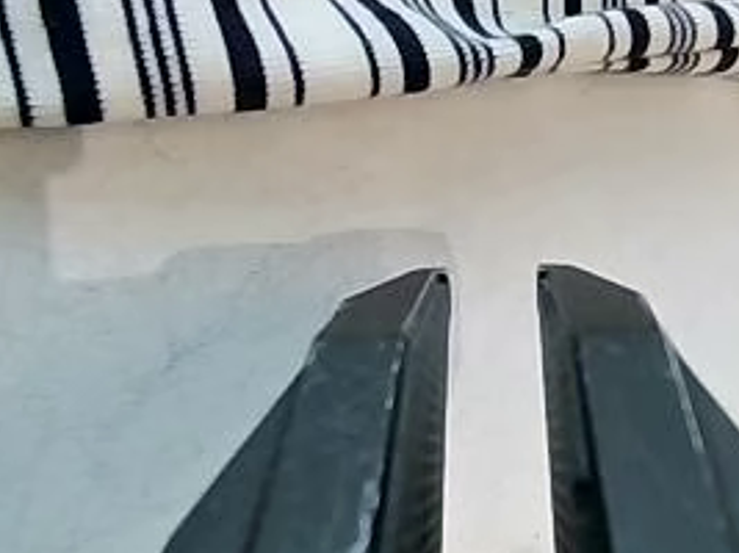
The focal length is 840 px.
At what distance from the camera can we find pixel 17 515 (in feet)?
0.331

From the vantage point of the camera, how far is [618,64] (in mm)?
136

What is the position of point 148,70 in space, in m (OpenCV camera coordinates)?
(-0.026, -0.025, 0.106)

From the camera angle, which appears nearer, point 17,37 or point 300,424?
point 300,424

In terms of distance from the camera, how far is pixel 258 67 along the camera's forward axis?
0.110m

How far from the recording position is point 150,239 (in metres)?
0.109

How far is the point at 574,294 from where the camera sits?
8.4cm

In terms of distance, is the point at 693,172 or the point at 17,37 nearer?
the point at 17,37

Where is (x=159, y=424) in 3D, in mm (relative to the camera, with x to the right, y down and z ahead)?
(-24, 18, 107)

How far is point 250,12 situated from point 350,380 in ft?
0.188

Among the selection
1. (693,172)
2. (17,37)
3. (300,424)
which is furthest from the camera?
(693,172)

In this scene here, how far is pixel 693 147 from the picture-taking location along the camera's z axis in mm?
144

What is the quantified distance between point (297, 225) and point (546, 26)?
0.166 feet

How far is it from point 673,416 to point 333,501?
1.07 inches

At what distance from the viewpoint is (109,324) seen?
0.107 meters

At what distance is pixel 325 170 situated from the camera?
0.118 metres

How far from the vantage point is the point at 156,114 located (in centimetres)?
10.8

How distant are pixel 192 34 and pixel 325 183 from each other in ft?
0.083

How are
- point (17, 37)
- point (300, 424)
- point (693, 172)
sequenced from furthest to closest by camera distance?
point (693, 172) → point (17, 37) → point (300, 424)

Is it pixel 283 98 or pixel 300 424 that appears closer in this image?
pixel 300 424

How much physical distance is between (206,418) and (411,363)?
3.9cm

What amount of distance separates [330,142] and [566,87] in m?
0.043

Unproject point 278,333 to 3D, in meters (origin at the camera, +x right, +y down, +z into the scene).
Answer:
(-0.011, 0.007, 0.113)
